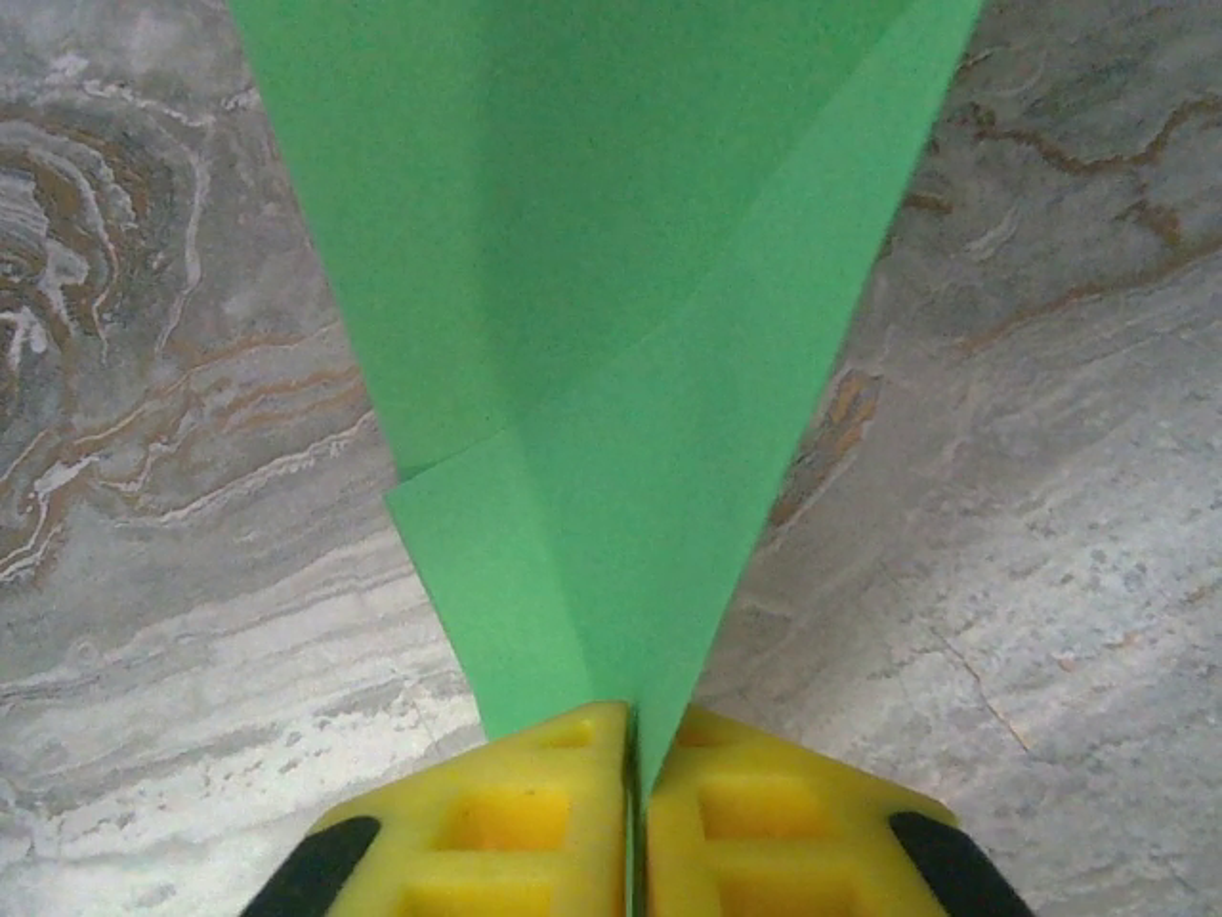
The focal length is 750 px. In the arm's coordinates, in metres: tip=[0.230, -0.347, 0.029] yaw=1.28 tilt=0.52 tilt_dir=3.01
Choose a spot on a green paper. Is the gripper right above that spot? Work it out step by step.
Green paper: pixel (600, 220)
Where the gripper would land: (639, 716)
Offset right in the picture ~ -0.005 m
Offset up in the picture ~ 0.069 m
Picture right, in the arm's axes = (cos(yaw), sin(yaw)) = (cos(1.28), sin(1.28)) = (0.287, 0.958)
Picture up, in the arm's axes = (-sin(yaw), cos(yaw)) = (-0.958, 0.287)
Move = offset right * picture right + offset up * picture up = -0.005 * (0.287, 0.958) + 0.069 * (-0.958, 0.287) = (-0.068, 0.015) m
Target = tip + move = (0.230, -0.347) + (-0.068, 0.015) = (0.162, -0.332) m
Distance to move = sqrt((-0.068)**2 + 0.015**2) = 0.070 m
Lined up (within 0.02 m)? 0.070 >= 0.02, so no
